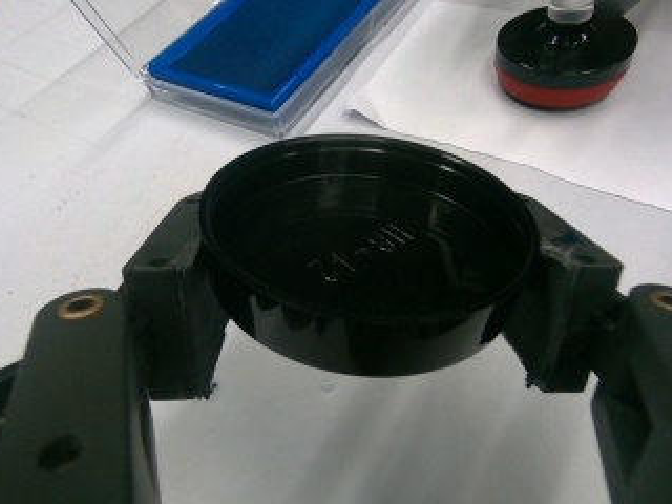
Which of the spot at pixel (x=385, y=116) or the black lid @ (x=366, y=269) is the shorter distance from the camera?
The black lid @ (x=366, y=269).
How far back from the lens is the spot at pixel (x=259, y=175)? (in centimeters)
10.5 cm.
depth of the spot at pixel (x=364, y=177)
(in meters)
0.113 m.
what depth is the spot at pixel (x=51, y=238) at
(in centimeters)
19.0 cm.
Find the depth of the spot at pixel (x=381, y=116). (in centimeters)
20.4 cm.
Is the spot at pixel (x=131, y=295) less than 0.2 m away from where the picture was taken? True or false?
True.
